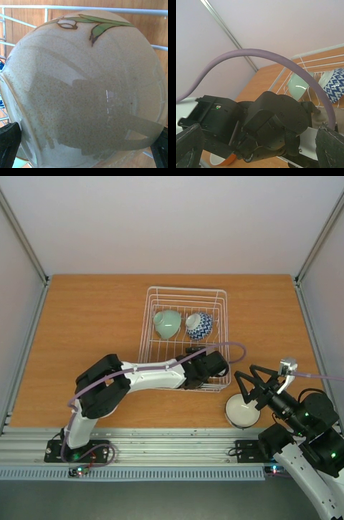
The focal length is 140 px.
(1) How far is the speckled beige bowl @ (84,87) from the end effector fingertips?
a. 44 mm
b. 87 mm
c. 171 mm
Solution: a. 44 mm
